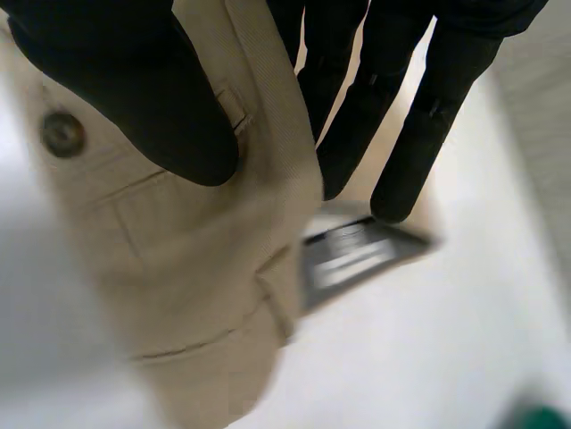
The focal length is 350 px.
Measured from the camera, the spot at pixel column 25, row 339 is 5.7 inches away.
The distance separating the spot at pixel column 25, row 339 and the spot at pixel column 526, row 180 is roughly 27.1 inches.
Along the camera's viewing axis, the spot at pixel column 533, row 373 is 16.2 inches out.
